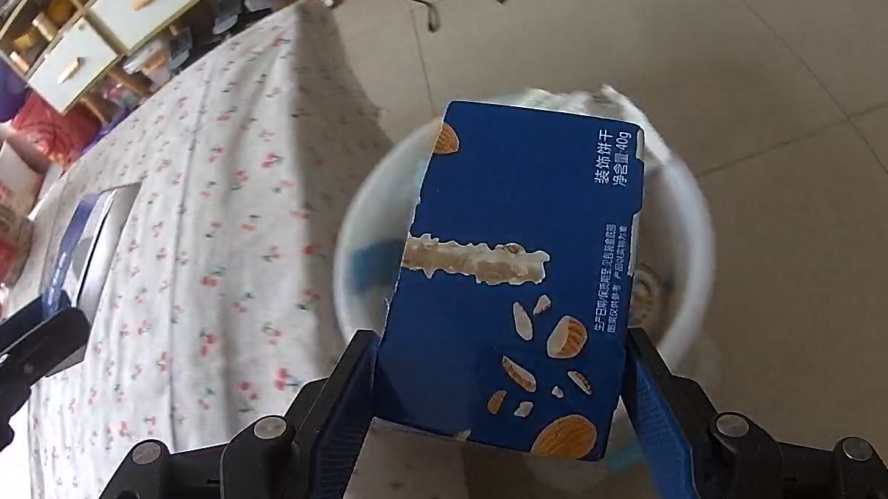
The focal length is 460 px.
Q1. Check whether the width of the smaller blue carton @ [504, 334] is under 2cm.
A1. nope

Q2. Please compute the straight-line distance between the white round bin @ [677, 243] and the smaller blue carton @ [504, 334]. Report lengths in cm.
A2. about 13.7cm

Q3. In this image, which is closer: the smaller blue carton @ [504, 334] or the white round bin @ [677, 243]?
A3. the smaller blue carton

